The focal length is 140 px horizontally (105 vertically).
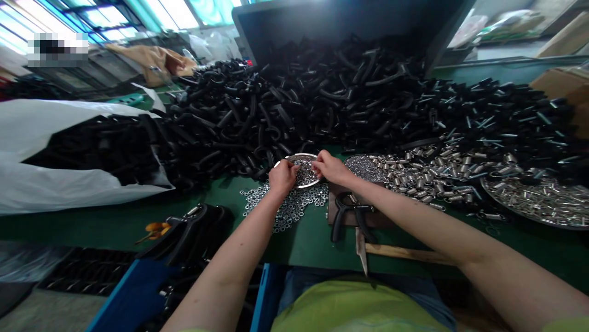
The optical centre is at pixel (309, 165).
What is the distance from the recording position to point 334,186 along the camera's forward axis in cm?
40.6

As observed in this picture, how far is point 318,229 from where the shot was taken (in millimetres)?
351

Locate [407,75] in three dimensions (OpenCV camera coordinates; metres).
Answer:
(0.250, -0.305, 0.368)

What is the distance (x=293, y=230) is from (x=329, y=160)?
0.253m

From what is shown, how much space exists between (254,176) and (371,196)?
35.8 cm

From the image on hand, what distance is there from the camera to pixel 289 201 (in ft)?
1.305

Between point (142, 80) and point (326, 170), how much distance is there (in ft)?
7.864

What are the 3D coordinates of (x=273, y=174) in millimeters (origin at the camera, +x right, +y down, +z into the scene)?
(-91, 29, 363)

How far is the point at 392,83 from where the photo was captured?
37.6cm

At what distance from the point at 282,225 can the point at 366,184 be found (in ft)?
0.820

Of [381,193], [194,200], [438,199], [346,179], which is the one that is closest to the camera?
[381,193]

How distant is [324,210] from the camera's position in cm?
38.1

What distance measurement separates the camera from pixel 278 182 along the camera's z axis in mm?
345

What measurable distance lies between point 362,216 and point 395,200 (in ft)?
0.391

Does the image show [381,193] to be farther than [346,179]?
No

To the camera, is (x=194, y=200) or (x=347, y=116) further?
(x=194, y=200)

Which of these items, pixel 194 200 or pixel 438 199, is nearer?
pixel 438 199

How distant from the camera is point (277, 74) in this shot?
472 mm

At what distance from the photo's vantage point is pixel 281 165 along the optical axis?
37.0 cm

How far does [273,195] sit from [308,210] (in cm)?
12.5

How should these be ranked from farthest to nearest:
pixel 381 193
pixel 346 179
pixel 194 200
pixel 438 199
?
pixel 194 200
pixel 438 199
pixel 346 179
pixel 381 193

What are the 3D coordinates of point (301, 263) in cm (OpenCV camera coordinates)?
(-1.8, 27.8, 30.7)

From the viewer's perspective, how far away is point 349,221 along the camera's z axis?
33.9 centimetres
